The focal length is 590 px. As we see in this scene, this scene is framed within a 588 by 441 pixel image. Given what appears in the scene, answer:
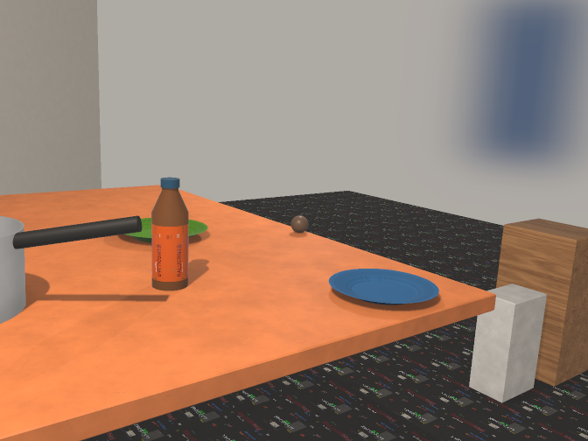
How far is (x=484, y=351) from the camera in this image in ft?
7.848

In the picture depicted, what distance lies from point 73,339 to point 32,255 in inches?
16.28

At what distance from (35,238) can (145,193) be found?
0.993 meters

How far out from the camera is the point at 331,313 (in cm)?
86.5

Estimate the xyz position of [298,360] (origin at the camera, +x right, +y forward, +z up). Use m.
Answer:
(0.006, 0.738, -0.174)

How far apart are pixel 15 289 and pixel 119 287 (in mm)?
173

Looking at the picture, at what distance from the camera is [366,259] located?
1161 mm

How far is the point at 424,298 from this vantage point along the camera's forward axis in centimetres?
90.7

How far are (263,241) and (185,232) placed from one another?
1.156 ft

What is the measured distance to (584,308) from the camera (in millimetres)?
2540

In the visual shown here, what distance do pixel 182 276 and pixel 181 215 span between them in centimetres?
10.0

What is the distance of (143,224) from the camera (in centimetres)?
131.3

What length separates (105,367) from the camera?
2.189ft

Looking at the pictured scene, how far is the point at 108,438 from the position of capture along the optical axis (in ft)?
6.496

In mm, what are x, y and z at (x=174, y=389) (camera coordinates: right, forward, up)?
(-128, 632, -182)

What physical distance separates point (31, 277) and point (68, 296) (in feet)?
0.387

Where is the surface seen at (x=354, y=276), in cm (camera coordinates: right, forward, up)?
(10.4, 101.4, -9.5)

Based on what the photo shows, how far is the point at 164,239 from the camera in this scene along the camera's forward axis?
35.81 inches
